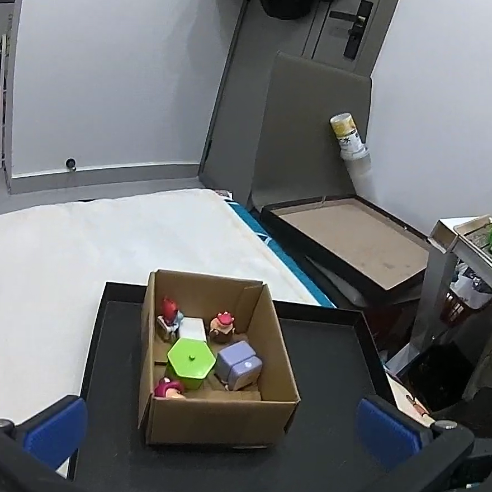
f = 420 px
Is the green hexagonal container near (191, 360) under 0.093m across?
Options: No | Yes
=> Yes
In the frame, is the open flat black box near (351, 240) to the right or to the left of the lilac cube near (239, 366)?
Options: left | right
=> right
When the green hexagonal container near (191, 360) is moved to the open flat black box near (351, 240), does it go right or left in the photo?
Options: left | right
=> right
Would a person carrying the lilac cube near (239, 366) over to the black tray near (332, 368) have to move it toward the right or the left side of the photo?
Options: right | left
=> right
For the small cardboard box near (223, 419), the stationary target, which direction must the open flat black box near (351, 240) be moved horizontally in the image?
Options: right | left
=> left
